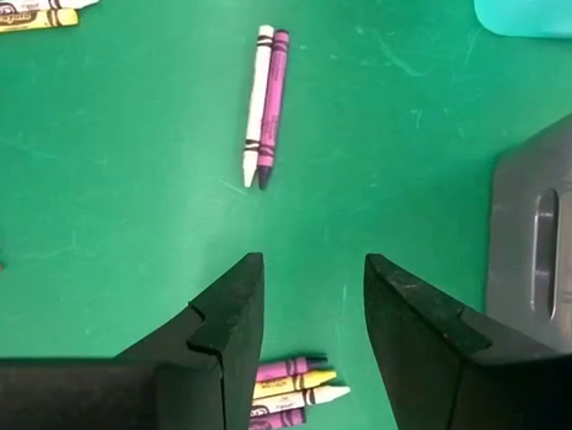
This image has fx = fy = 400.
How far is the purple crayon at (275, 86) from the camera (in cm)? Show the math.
Physical size ≈ 9.1 cm
Endpoints: (262, 187), (283, 30)
Size in the image = sqrt((283 - 262)^2 + (187 - 30)^2) = 158 px
Distance from the camera = focal length * physical size / size in the image = 400 * 9.1 / 158 = 23.0 cm
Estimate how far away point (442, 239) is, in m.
0.23
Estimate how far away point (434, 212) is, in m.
0.23
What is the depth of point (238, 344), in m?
0.07
